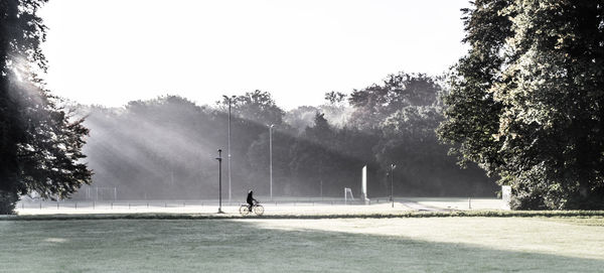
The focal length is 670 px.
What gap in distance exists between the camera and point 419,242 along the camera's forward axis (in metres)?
21.7

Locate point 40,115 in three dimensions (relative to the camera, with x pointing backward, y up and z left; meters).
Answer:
(-38.06, 1.19, 14.75)

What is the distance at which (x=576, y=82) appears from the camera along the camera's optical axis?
28.0 meters

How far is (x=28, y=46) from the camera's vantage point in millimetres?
38219

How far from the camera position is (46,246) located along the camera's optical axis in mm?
21328

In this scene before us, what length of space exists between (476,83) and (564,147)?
8.17 meters

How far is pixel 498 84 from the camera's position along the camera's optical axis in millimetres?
32812

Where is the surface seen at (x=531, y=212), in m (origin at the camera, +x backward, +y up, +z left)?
(-39.00, -4.37, -13.25)

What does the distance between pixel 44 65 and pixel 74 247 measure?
22110 mm

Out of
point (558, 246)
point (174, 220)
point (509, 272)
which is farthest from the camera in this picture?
point (174, 220)

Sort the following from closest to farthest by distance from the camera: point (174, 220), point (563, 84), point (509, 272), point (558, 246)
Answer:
point (509, 272)
point (558, 246)
point (563, 84)
point (174, 220)

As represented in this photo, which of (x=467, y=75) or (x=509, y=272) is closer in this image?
(x=509, y=272)

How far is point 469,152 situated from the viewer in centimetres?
3975

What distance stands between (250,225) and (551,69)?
15.0 metres

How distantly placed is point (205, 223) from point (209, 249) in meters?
13.1

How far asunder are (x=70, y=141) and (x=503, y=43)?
2746 cm

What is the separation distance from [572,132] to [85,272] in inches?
932

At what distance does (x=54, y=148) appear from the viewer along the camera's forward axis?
135 ft

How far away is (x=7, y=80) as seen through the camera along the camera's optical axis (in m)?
37.8

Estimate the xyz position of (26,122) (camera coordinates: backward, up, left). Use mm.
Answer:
(-36844, 770, 15047)

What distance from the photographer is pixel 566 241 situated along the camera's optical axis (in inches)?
861

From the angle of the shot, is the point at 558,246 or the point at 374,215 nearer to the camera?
the point at 558,246
